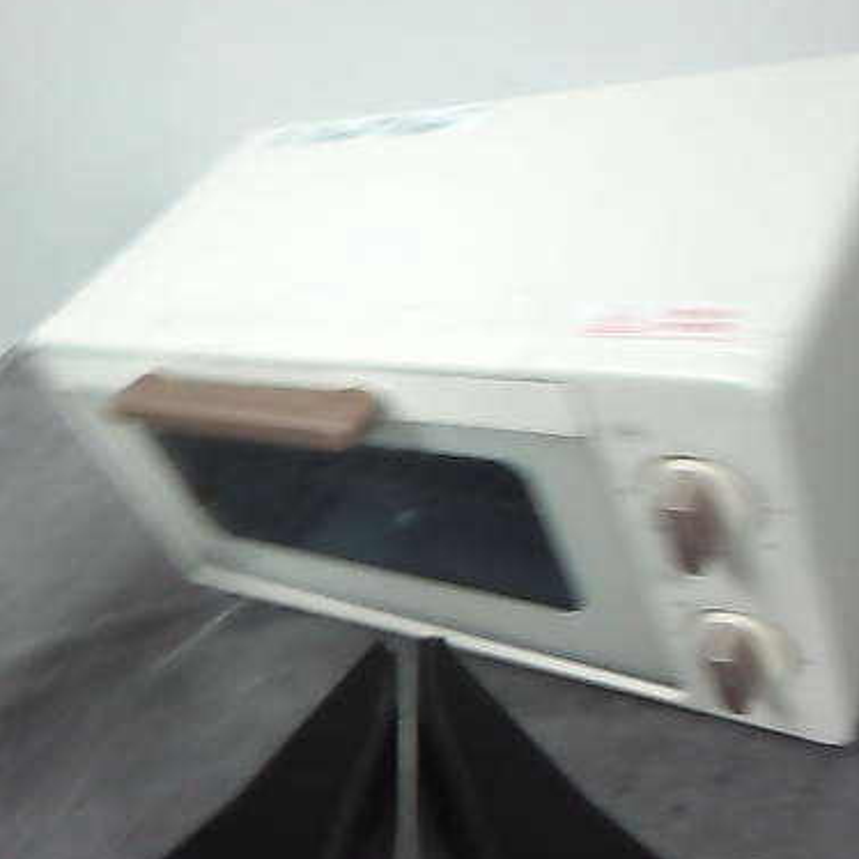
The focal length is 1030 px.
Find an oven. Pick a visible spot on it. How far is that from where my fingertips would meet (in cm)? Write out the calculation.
Where the fingertips would meet: pixel (410, 674), depth ≈ 12.3 cm
Oven: pixel (568, 336), depth ≈ 33.6 cm
Ahead = object depth - fingertip depth = 33.6 - 12.3 = 21.3 cm
Right of the fingertips ≈ 5.3 cm
Down from the fingertips ≈ -5.9 cm
Straight-line distance = √(ahead² + right² + down²) = √(21.3² + 5.3² + (-5.9)²) = 22.7 cm
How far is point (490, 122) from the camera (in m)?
0.491
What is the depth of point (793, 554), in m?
0.327
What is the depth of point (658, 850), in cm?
40.7
